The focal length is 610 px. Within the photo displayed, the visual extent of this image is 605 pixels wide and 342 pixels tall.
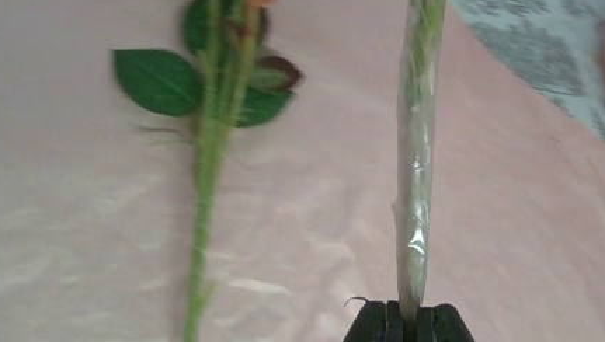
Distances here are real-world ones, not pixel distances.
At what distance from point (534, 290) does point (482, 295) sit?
0.040m

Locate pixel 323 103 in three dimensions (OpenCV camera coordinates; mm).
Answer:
(12, -35, 315)

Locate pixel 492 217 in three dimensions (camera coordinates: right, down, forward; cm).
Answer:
(11.1, 2.8, 34.6)

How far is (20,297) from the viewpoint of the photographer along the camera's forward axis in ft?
0.807

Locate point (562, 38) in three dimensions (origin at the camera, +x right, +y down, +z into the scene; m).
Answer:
(0.190, -0.096, 0.415)

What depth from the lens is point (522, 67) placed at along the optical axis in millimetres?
389

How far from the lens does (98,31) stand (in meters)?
0.280

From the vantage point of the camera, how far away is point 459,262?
329 mm

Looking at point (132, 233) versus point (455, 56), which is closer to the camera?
point (132, 233)

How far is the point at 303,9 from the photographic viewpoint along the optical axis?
1.063ft

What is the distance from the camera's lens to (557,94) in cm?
39.8

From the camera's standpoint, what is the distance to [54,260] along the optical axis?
0.830 feet

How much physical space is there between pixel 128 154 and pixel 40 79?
46 millimetres

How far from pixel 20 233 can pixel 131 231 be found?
0.129ft

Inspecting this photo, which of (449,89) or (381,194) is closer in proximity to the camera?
(381,194)

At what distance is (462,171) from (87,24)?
20.8 cm

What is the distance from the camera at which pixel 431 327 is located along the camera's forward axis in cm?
8.1

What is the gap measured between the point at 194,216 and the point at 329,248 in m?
0.065

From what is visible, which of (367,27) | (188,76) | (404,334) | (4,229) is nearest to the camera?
(404,334)

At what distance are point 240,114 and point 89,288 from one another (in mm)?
93

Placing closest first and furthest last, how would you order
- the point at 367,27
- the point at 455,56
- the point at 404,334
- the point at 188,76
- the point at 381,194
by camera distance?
1. the point at 404,334
2. the point at 188,76
3. the point at 381,194
4. the point at 367,27
5. the point at 455,56

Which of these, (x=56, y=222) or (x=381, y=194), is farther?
(x=381, y=194)

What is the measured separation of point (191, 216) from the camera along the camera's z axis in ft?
0.909
